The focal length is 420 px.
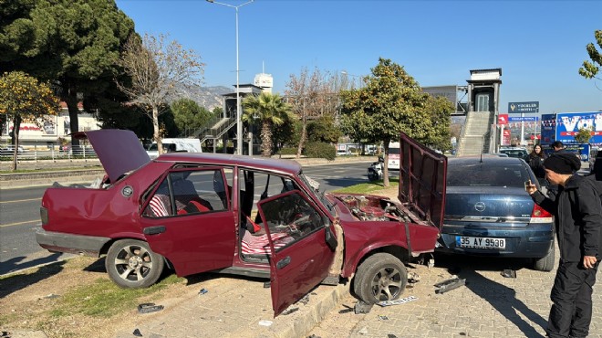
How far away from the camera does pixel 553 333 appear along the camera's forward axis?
3689 mm

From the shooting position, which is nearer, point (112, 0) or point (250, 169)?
point (250, 169)

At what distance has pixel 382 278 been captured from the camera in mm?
4773

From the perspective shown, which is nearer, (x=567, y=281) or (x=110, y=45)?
(x=567, y=281)

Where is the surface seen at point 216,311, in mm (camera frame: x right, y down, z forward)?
(-821, 1388, 4102)

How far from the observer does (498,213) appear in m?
5.62

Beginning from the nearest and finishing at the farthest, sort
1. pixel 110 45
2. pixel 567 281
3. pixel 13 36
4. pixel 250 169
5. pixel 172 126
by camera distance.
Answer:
pixel 567 281 < pixel 250 169 < pixel 13 36 < pixel 110 45 < pixel 172 126

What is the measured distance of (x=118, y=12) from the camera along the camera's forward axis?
115ft

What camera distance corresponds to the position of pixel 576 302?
3.66 m

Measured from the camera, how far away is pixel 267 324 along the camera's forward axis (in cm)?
379

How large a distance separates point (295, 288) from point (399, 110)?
1287cm

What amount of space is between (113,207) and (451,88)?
5959 cm

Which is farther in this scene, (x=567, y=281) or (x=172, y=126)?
(x=172, y=126)

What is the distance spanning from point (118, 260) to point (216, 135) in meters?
39.7

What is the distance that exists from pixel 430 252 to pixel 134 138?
450cm

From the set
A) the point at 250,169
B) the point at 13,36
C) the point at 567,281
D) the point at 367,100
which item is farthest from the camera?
the point at 13,36

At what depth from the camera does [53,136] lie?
70.0 meters

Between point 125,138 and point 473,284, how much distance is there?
5262mm

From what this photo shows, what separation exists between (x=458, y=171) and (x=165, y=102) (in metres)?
28.3

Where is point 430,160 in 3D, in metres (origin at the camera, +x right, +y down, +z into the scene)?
(1.67, -0.11, 5.46)

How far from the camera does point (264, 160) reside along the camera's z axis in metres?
5.10

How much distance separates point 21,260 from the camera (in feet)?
21.0

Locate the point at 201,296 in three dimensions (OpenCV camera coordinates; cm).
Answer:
(-107, 136, 452)
